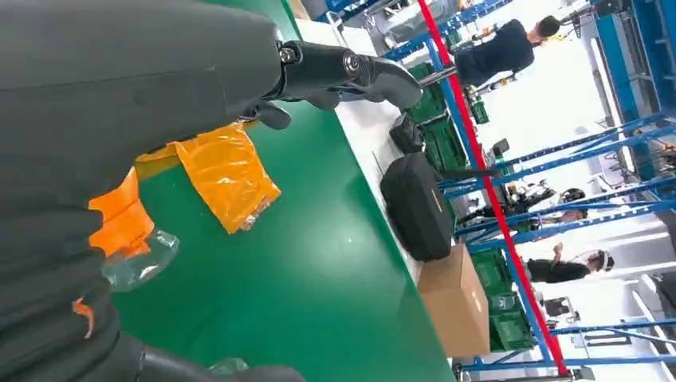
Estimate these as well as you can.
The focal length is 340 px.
Distance from camera: which is greater, the surface at (123, 305) or the surface at (299, 114)? Answer: surface at (299, 114)
Between the surface at (123, 305) and the surface at (139, 255), what's the distance, in m? Answer: 0.056
How far do you reckon the surface at (299, 114) is from the surface at (138, 257), in m? Answer: 0.453
How far back from the lens is the surface at (139, 255), in m? Answer: 0.267
